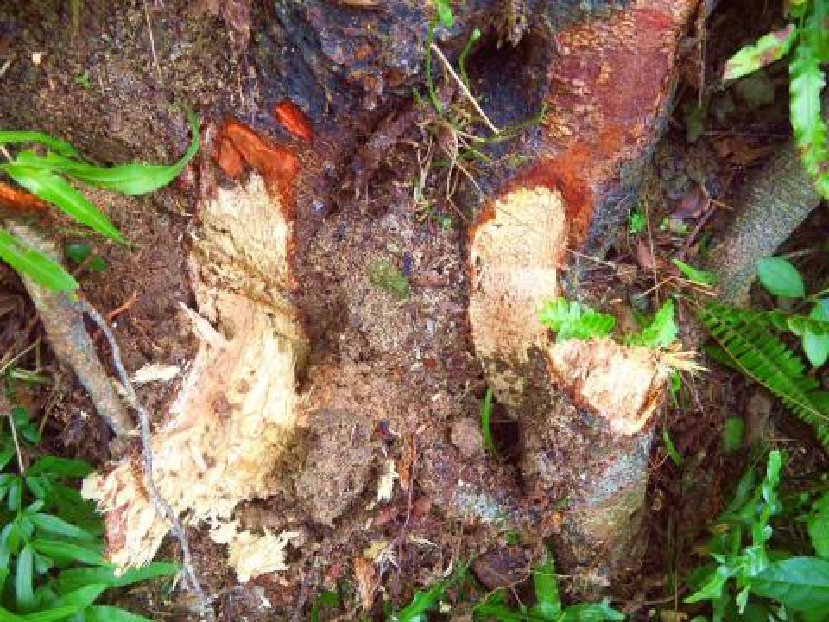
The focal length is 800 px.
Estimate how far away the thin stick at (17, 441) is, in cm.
68.6
